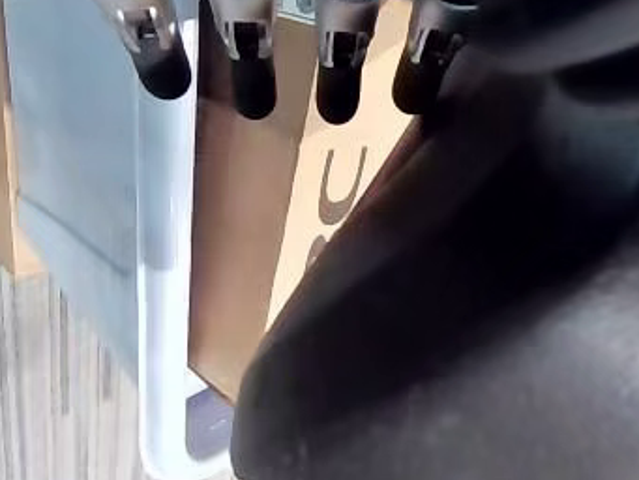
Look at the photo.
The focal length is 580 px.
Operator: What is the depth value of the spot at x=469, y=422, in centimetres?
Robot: 9.5 cm.
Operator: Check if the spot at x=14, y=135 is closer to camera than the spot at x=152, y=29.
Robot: Nope.
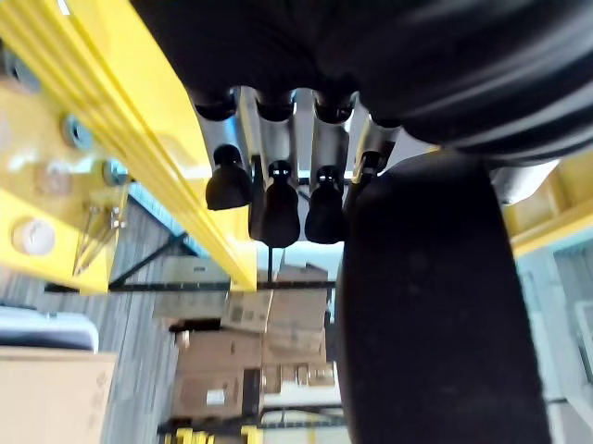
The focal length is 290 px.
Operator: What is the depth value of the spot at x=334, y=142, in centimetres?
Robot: 11.0 cm.
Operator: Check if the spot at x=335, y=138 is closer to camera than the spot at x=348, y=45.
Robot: Nope.
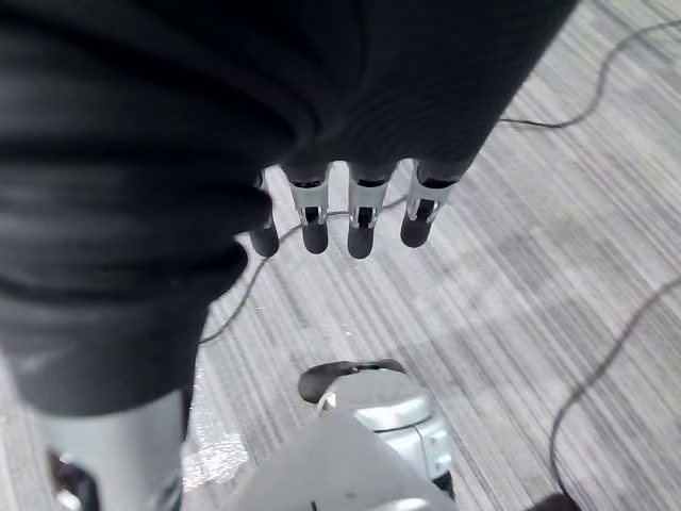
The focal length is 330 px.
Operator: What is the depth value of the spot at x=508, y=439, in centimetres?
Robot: 54.4 cm.
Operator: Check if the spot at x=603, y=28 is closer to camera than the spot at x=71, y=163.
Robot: Nope.
